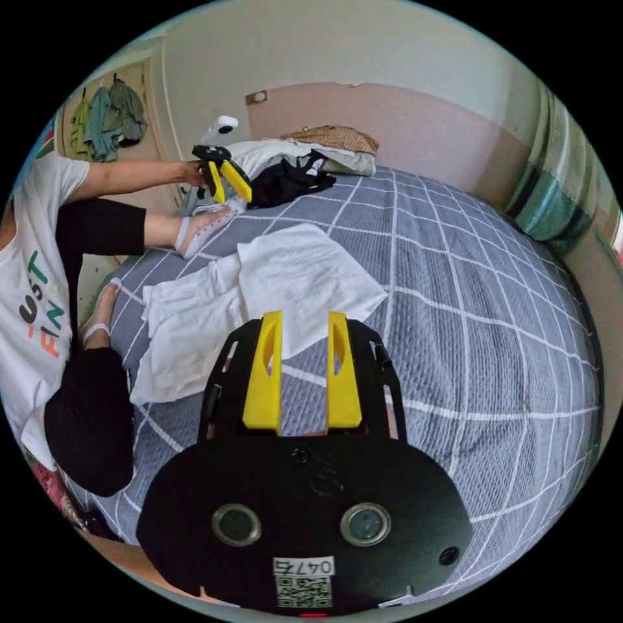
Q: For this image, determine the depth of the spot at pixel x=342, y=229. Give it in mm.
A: 512 mm
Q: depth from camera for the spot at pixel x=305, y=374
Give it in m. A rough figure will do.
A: 0.30 m
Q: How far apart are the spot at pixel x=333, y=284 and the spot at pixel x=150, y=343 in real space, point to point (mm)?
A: 426 mm
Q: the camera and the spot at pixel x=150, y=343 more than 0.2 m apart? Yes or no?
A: yes
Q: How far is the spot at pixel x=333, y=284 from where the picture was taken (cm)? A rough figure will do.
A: 39 cm
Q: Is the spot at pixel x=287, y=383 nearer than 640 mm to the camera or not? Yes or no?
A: yes
